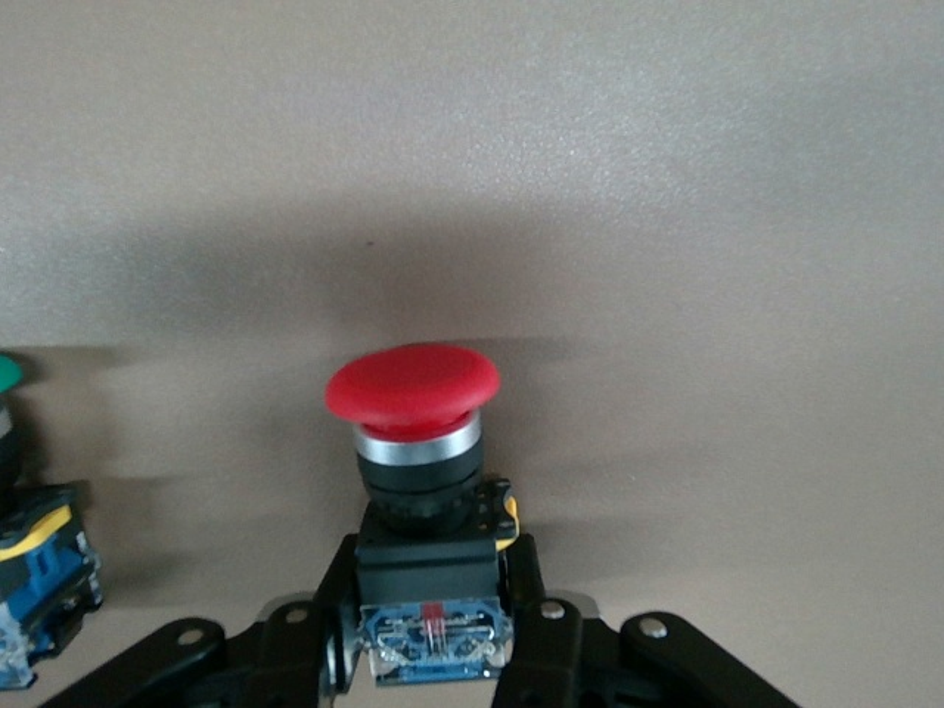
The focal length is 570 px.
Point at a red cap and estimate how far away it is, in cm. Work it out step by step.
Pixel: (415, 391)
Endpoints: (329, 407), (499, 378)
Size in the image = √((499 − 329)² + (407 − 378)²) = 172 px
Actual size ≈ 3.9 cm
Distance from the camera = focal length × actual size / size in the image = 570 × 3.9 / 172 = 12.9 cm
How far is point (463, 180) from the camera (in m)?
0.14
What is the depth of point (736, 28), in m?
0.13
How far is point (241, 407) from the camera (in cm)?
15.1
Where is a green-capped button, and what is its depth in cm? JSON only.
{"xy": [11, 372], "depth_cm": 13.8}
